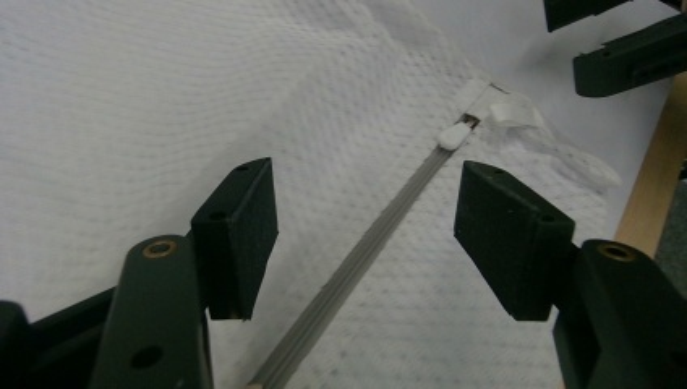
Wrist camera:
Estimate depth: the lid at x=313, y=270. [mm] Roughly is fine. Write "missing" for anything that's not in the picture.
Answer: missing
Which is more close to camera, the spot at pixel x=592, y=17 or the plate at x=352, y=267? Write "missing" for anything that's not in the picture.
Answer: missing
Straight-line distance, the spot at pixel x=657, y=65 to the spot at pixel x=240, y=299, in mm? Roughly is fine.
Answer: 186 mm.
